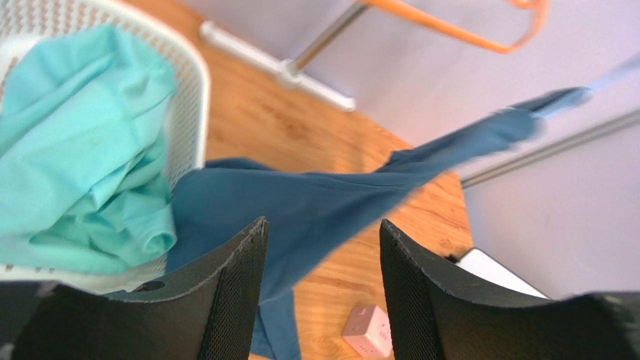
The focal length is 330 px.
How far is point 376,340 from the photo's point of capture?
0.51 metres

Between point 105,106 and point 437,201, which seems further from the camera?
point 437,201

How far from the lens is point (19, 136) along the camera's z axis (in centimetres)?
28.0

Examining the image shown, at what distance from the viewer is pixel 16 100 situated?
11.78 inches

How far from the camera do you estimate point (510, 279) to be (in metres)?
0.82

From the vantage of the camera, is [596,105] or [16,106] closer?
[16,106]

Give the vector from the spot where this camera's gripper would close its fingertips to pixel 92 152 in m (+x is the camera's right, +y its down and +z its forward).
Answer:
(-0.214, -0.047, 0.148)

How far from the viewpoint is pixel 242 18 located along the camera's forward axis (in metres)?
0.61

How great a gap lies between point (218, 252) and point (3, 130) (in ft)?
1.00

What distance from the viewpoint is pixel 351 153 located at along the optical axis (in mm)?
747

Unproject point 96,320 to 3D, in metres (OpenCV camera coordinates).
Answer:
(-0.030, 0.018, 0.042)

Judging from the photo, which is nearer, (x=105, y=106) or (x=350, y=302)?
(x=105, y=106)

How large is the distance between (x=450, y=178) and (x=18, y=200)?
40.09 inches

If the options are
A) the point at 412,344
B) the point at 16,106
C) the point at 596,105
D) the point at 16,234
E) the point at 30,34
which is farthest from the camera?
the point at 596,105

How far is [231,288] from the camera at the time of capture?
0.09 metres

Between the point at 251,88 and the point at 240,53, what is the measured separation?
2.65 inches

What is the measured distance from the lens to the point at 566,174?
0.89 m

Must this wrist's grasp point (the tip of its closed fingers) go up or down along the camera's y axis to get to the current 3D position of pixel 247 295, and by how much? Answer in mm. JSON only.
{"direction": "down", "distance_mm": 18}

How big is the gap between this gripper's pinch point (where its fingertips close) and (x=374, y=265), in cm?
54.2

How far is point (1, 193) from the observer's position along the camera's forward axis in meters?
0.25

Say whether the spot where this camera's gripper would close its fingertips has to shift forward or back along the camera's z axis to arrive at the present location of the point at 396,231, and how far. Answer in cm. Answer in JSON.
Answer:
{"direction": "back", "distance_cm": 2.5}

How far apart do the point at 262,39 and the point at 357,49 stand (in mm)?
193

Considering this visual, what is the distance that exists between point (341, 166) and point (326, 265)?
0.23 m

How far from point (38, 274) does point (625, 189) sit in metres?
1.11

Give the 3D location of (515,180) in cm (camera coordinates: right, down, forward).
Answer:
(58.8, -0.7, 99.1)

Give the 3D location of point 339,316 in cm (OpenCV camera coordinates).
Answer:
(2.6, 22.9, 55.8)

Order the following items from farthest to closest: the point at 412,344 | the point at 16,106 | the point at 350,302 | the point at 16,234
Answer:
the point at 350,302 → the point at 16,106 → the point at 16,234 → the point at 412,344
